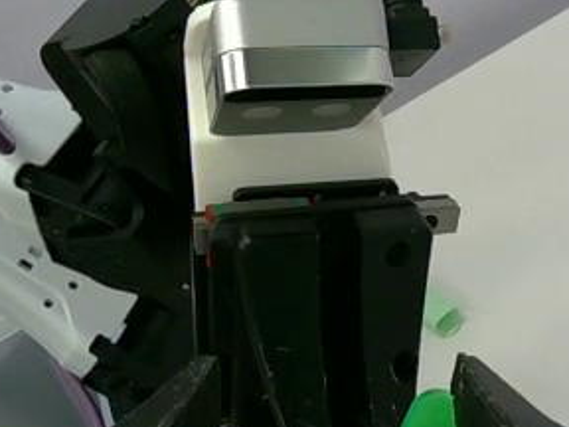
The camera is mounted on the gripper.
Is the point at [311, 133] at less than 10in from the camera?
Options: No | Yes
Yes
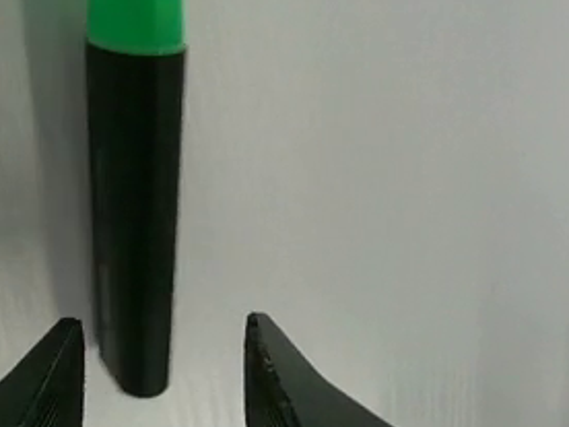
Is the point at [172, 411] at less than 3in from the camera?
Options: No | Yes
No
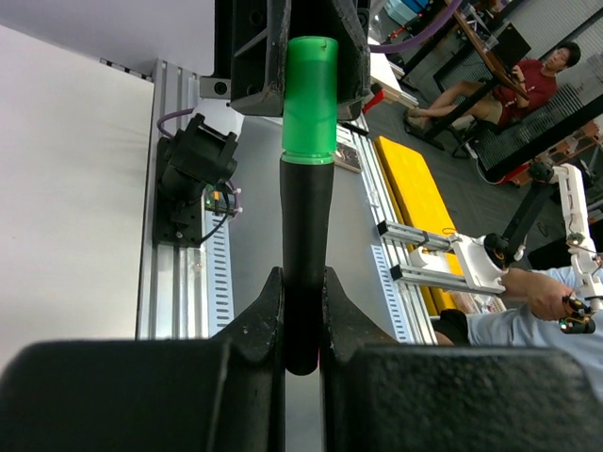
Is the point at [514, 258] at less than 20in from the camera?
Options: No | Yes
No
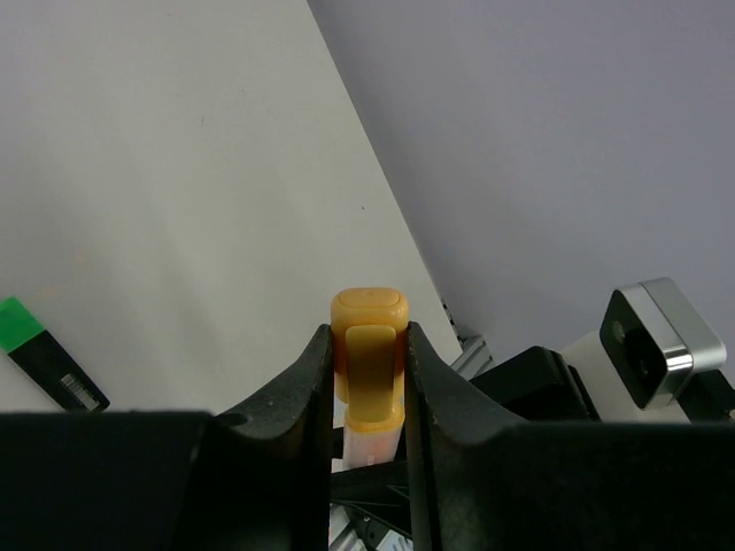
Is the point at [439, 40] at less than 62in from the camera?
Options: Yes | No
Yes
